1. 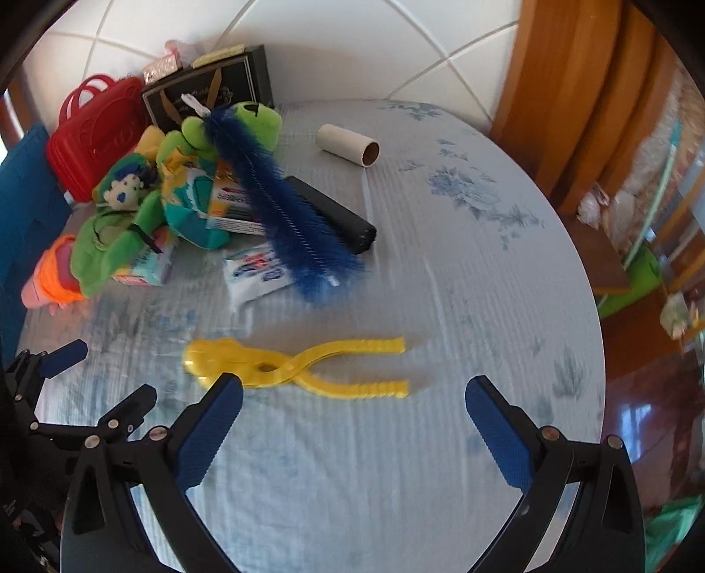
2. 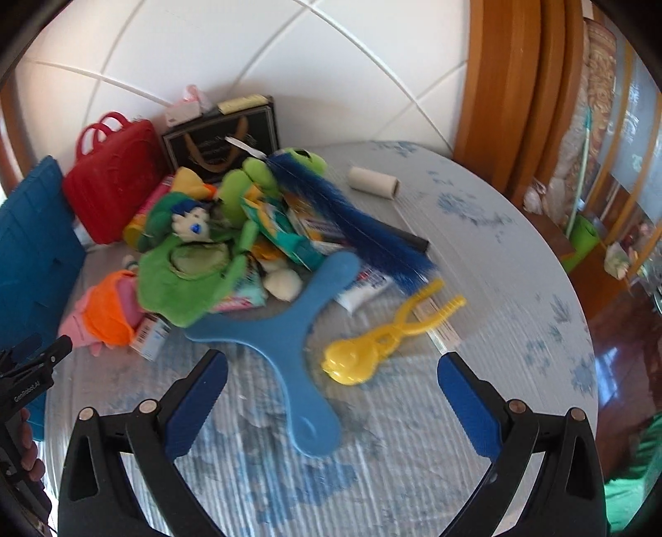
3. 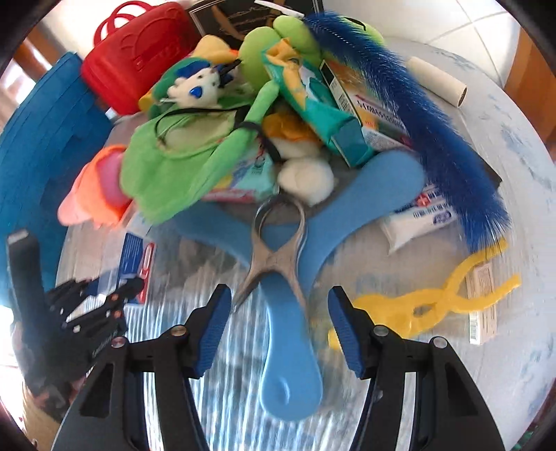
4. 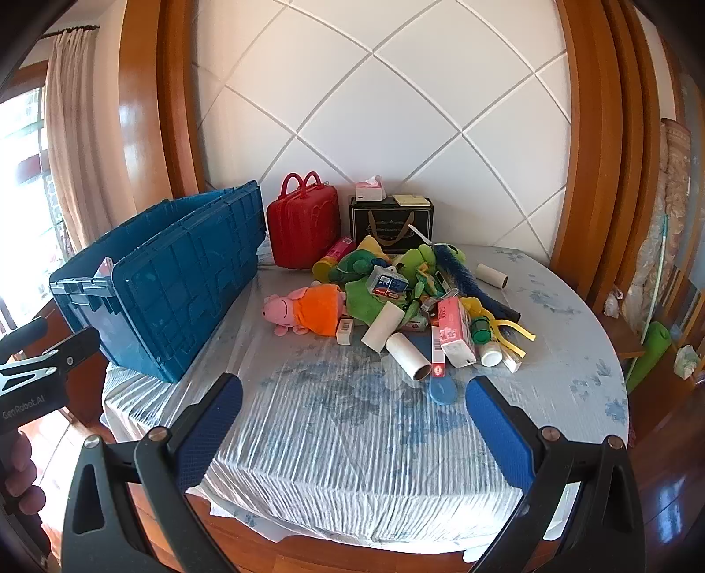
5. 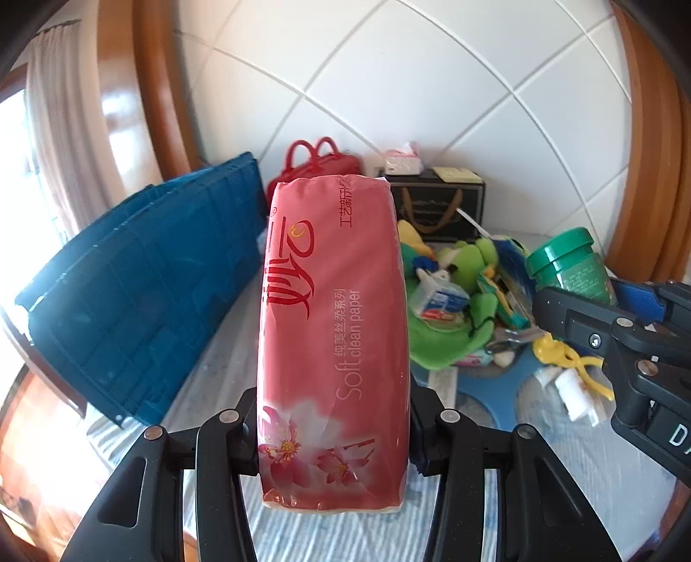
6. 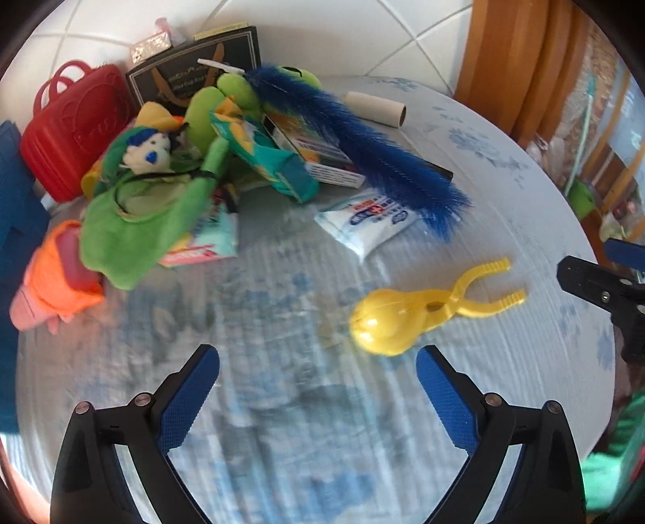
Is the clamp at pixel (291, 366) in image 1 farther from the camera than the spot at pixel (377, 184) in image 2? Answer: no
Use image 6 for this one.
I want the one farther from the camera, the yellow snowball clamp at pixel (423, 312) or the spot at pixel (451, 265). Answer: the spot at pixel (451, 265)
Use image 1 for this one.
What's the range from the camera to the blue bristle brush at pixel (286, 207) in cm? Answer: 26.5 cm
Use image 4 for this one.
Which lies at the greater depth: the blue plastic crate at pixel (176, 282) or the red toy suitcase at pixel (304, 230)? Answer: the red toy suitcase
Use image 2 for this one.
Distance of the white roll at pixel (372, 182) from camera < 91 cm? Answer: yes
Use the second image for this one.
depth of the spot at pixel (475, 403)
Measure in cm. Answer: 7.1 cm
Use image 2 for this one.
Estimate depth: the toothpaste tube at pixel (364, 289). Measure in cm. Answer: 32.1 cm
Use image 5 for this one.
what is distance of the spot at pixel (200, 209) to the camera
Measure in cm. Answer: 38.4 cm
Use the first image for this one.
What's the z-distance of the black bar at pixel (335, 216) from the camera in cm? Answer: 28.5 cm
